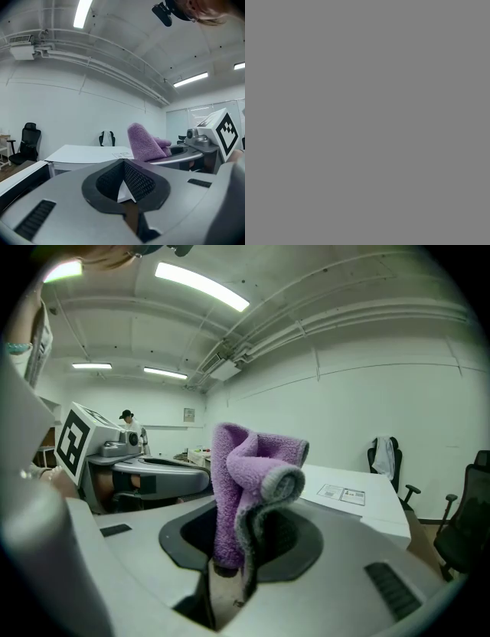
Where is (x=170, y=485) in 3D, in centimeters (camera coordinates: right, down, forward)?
(-6.8, 4.2, 9.0)

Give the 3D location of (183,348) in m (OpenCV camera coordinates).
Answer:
(-1.675, -2.442, 2.411)

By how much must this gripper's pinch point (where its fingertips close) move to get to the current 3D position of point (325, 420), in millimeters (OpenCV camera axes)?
(1256, -362, 1486)

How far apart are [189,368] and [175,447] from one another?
2894 mm

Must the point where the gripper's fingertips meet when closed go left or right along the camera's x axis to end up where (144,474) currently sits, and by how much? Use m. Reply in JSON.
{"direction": "left", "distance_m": 0.079}

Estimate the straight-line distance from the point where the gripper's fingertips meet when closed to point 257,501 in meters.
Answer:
0.053

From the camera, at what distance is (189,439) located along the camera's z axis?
447.3 cm

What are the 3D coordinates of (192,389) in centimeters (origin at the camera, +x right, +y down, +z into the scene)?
(-217.6, -206.0, 427.7)

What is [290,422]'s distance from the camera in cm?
205.8

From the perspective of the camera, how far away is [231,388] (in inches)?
136.76

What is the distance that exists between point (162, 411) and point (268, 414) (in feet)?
12.378

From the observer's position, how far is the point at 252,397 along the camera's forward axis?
2.793 m

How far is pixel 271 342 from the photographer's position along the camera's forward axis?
172.2 centimetres

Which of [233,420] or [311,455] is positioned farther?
[233,420]

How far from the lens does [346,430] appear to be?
1.363m

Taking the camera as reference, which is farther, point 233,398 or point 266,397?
point 233,398

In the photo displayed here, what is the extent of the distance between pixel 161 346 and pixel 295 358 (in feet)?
10.785

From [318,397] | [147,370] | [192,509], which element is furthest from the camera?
[147,370]

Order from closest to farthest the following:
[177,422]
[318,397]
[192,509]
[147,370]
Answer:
[192,509] < [318,397] < [147,370] < [177,422]

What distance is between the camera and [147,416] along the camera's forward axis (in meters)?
3.300

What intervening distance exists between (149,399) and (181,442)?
1982 mm

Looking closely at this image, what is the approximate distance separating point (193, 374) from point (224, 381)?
1.081m

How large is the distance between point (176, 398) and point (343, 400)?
16.276ft

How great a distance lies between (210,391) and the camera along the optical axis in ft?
14.848

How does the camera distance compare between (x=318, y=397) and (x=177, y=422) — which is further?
(x=177, y=422)

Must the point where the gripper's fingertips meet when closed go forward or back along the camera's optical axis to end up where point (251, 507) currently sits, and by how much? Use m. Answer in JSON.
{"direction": "back", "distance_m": 0.046}

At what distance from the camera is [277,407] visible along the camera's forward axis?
2269mm
